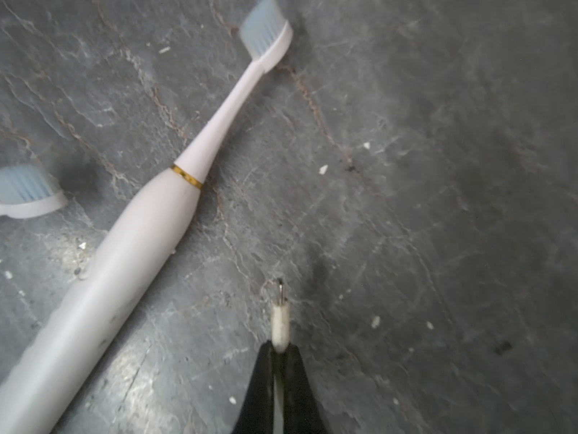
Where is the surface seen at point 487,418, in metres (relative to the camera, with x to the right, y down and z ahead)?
(0.094, 0.089, 0.118)

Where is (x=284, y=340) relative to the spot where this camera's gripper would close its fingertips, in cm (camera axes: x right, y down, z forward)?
(0.1, -0.9, -0.6)

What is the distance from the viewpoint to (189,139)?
0.109 metres

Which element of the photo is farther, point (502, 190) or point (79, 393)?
point (502, 190)

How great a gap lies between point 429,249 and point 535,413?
0.089m

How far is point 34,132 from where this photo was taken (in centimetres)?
10.4

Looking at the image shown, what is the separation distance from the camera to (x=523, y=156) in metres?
0.124

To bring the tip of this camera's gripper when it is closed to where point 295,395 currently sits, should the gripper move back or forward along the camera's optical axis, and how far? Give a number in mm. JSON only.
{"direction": "back", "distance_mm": 27}

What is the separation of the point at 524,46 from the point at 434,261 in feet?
0.364

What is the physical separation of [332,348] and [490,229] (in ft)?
0.308

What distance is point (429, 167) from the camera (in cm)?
11.9

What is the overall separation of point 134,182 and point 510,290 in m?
0.183

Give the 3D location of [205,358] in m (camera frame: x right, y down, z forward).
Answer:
(-0.038, 0.059, 0.107)

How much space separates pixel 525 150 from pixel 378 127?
0.075m

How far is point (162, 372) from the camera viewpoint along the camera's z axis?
10.6 centimetres

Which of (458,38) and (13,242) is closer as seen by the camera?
(13,242)

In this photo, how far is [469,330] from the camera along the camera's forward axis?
119 millimetres

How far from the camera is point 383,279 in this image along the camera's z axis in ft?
0.380

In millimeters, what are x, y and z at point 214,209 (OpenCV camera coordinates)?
(-34, -3, 110)

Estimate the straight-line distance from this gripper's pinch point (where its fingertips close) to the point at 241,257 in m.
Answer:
0.042

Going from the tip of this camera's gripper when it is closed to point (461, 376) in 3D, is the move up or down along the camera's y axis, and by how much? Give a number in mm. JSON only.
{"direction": "down", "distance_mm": 20}

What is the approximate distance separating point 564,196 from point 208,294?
0.587 feet

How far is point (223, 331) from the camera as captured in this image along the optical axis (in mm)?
108

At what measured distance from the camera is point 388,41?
11.9 cm
